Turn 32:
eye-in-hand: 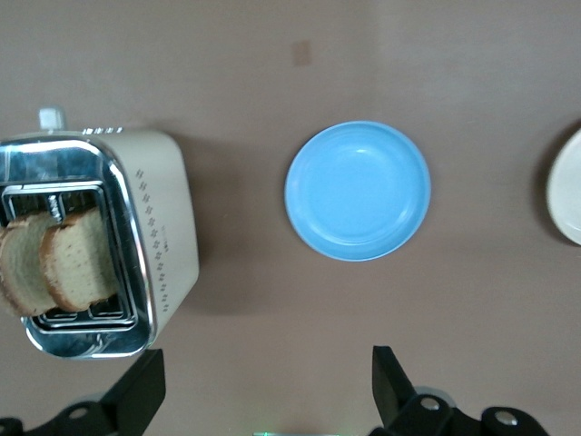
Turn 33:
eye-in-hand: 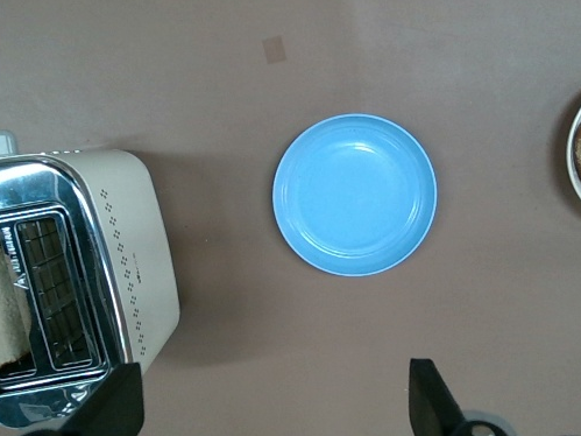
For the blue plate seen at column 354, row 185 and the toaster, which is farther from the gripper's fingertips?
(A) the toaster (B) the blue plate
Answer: (B) the blue plate
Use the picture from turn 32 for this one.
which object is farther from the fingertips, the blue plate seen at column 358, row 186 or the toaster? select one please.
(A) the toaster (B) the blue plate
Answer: (B) the blue plate
